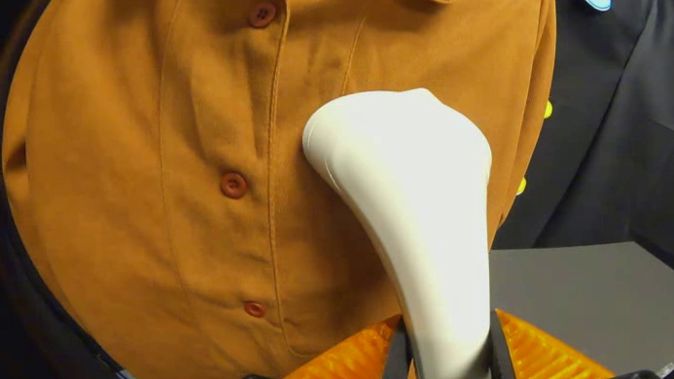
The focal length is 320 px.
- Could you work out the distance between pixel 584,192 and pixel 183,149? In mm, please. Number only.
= 1166
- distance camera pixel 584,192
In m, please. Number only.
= 0.862
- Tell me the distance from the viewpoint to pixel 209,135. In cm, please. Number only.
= 15.6
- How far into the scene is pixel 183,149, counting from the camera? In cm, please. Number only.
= 15.7
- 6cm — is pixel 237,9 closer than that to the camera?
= nope
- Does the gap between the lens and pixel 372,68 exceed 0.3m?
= nope
